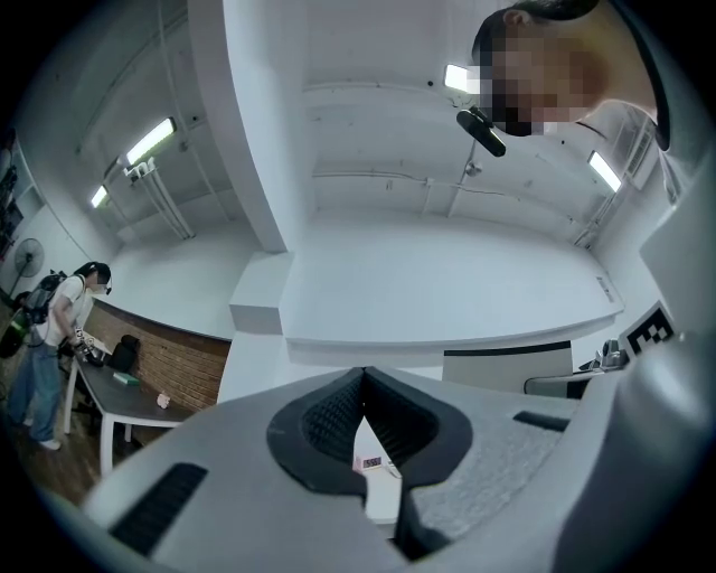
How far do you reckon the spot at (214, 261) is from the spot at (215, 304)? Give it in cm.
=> 66.9cm
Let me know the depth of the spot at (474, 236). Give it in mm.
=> 1769mm
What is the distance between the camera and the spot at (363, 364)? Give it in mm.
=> 1139mm
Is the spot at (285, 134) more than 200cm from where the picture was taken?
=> No
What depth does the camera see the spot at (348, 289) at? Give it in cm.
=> 133.3cm
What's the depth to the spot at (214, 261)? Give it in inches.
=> 63.2in
